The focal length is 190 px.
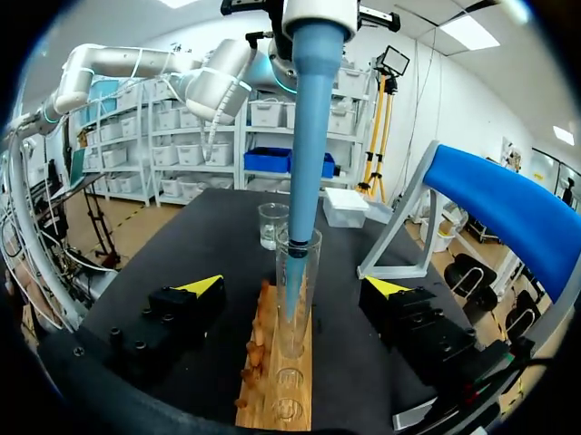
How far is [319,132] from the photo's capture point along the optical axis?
0.214ft

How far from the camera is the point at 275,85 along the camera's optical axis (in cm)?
27.8

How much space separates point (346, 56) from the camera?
1.657 metres

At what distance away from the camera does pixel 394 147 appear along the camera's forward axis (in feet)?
6.917

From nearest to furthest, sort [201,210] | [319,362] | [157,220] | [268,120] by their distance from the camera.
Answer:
[319,362] → [201,210] → [268,120] → [157,220]

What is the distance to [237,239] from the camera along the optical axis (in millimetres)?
418

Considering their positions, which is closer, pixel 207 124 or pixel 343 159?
pixel 207 124

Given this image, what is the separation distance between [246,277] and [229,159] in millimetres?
1790

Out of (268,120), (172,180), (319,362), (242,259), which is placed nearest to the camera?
(319,362)

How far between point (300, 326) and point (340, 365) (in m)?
0.157

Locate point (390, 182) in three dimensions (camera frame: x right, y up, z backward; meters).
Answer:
(1.286, 0.391, -2.315)

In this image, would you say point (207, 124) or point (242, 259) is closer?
point (242, 259)

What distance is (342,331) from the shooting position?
232mm

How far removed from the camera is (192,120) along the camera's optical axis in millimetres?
1638

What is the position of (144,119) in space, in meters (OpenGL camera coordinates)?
(-1.974, 1.224, -1.722)

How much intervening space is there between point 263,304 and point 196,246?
0.782ft

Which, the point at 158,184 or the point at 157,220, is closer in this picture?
the point at 157,220

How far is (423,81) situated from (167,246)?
118.56 inches

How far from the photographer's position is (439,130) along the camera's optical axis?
1943 millimetres

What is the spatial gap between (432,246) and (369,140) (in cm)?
156.3

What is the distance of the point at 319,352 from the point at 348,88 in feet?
6.057

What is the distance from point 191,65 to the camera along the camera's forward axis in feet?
1.297

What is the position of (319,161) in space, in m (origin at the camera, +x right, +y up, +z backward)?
(0.009, 0.018, -0.068)
